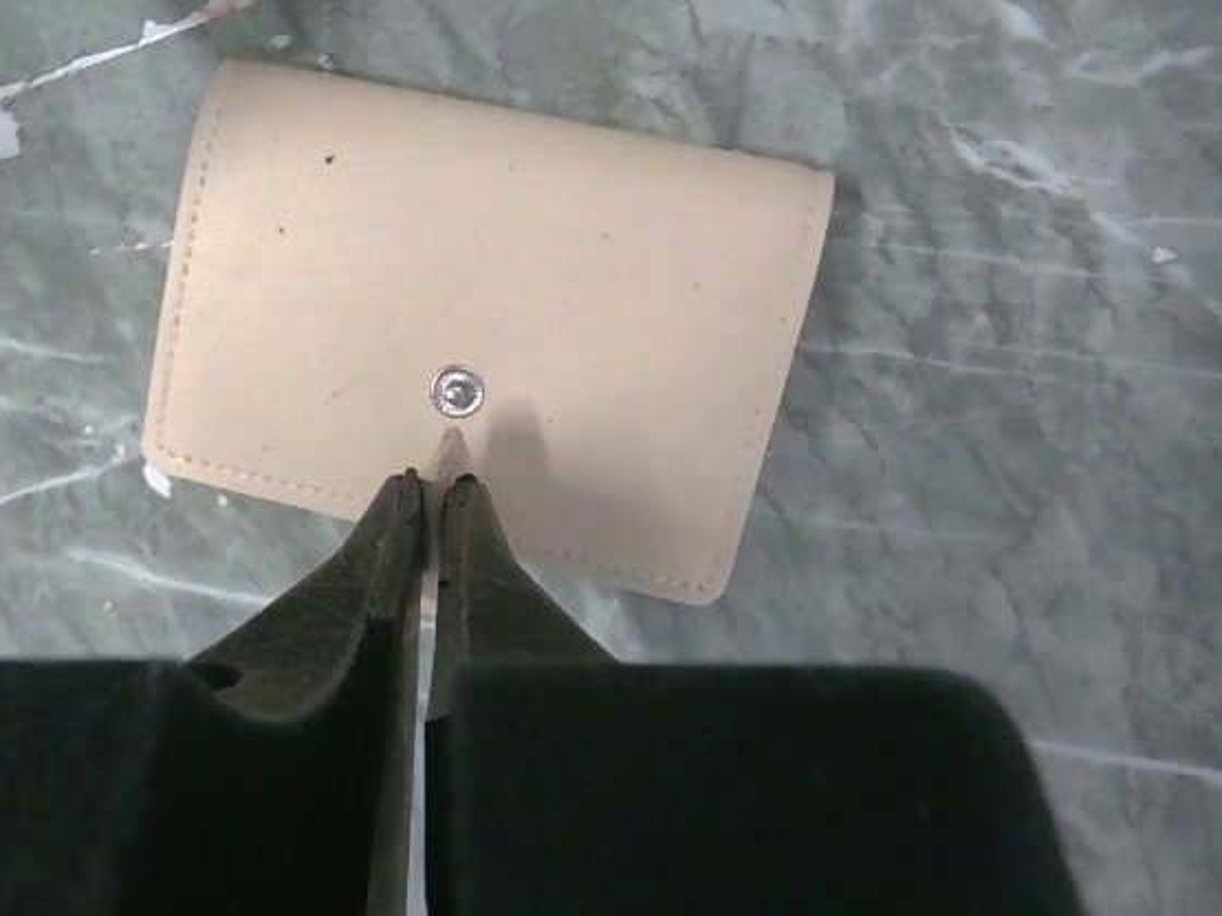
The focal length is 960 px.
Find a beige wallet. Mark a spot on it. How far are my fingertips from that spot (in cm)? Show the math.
Where the fingertips would meet: at (435, 503), depth ≈ 14.9 cm
Beige wallet: at (511, 276), depth ≈ 15.9 cm
Ahead = object depth - fingertip depth = 15.9 - 14.9 = 1.0 cm
Right of the fingertips ≈ 1.2 cm
Down from the fingertips ≈ -3.6 cm
Straight-line distance = √(ahead² + right² + down²) = √(1.0² + 1.2² + (-3.6)²) = 3.9 cm
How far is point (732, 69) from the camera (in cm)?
15.9
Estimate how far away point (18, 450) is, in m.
0.21
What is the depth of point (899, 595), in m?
0.18
